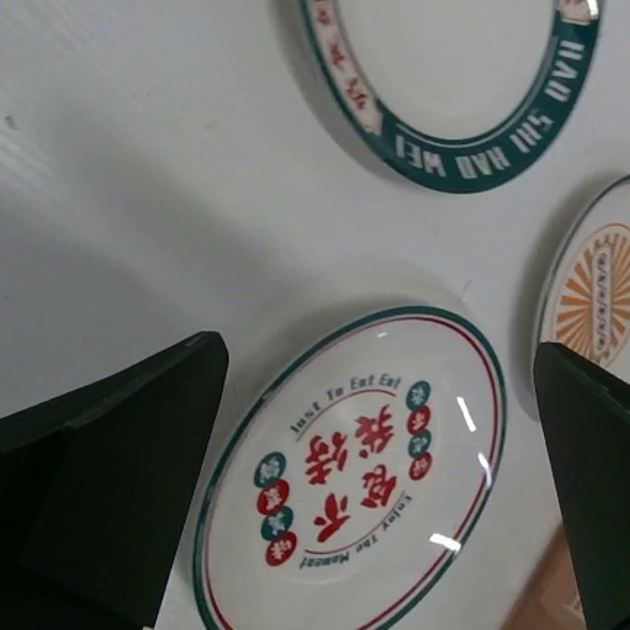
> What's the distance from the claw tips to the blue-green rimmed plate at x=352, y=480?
It measures 182mm.
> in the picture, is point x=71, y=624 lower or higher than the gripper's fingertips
In the picture, point x=71, y=624 appears lower than the gripper's fingertips.
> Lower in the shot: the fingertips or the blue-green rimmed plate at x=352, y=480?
The blue-green rimmed plate at x=352, y=480 is lower in the shot.
